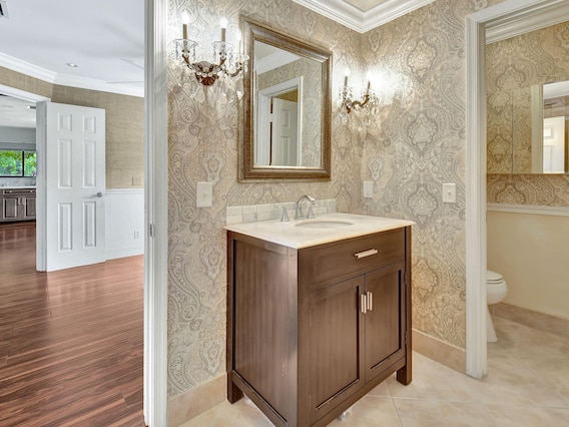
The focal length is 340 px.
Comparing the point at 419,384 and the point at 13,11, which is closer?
the point at 419,384

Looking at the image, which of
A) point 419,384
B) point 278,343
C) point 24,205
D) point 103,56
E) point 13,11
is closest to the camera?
point 278,343

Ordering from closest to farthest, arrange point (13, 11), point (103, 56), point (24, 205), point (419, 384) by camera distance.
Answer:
point (419, 384)
point (13, 11)
point (103, 56)
point (24, 205)

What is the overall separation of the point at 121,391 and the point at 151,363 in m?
0.52

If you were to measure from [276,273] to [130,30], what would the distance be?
9.36 ft

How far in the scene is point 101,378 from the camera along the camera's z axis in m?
2.04

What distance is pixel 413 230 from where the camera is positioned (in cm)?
232

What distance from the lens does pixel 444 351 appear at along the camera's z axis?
7.09 ft

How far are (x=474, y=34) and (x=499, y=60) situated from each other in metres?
1.10

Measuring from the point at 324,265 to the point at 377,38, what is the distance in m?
1.87

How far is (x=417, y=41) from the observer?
221 cm

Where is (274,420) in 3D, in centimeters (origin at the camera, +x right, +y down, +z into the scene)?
(-4, 93, 152)

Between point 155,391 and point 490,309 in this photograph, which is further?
point 490,309

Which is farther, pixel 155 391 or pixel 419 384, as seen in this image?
pixel 419 384

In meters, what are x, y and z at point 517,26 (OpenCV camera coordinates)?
(1.80, -1.45, 2.59)

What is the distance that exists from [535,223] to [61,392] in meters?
3.44

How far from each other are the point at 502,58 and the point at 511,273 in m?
1.78

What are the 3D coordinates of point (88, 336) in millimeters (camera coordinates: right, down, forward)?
(-1479, 927, 2567)

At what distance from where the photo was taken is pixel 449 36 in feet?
6.71

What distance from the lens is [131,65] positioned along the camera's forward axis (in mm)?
4009

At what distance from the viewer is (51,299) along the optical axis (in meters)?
3.31

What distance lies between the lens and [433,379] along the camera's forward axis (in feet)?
6.58

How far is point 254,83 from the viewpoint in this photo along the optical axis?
1.90 meters
